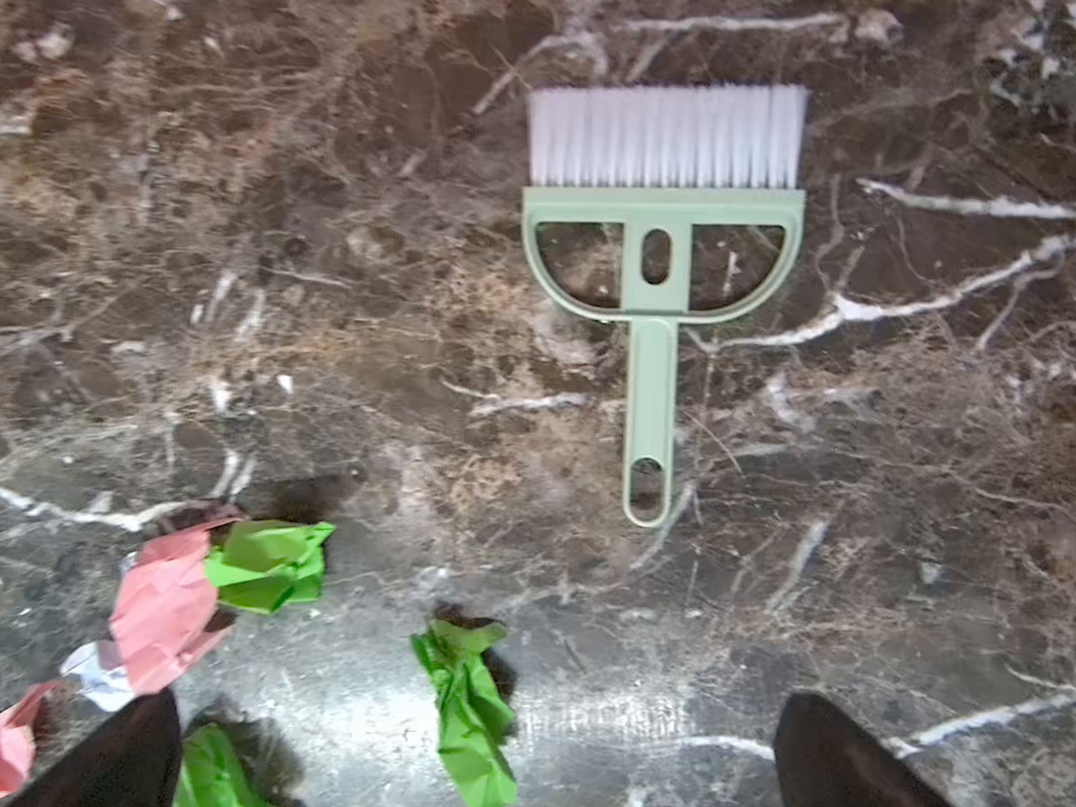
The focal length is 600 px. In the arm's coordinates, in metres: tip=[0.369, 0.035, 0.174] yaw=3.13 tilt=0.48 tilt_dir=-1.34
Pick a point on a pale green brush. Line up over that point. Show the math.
Pale green brush: pixel (649, 159)
Where the gripper would land: (512, 510)
Offset right in the picture ≈ 0.055 m
Offset up in the picture ≈ 0.135 m
Picture right, in the arm's axes = (cos(yaw), sin(yaw)) = (cos(3.13), sin(3.13)) = (-1.000, 0.012)
Picture up, in the arm's axes = (-sin(yaw), cos(yaw)) = (-0.012, -1.000)
Move = offset right × picture right + offset up × picture up = 0.055 × (-1.000, 0.012) + 0.135 × (-0.012, -1.000) = (-0.057, -0.134) m
Target = tip + move = (0.369, 0.035) + (-0.057, -0.134) = (0.312, -0.099) m
Length of the move = √((-0.057)² + (-0.134)²) = 0.146 m
Lined up before the move (within 0.02 m)? 0.146 ≥ 0.02, so no
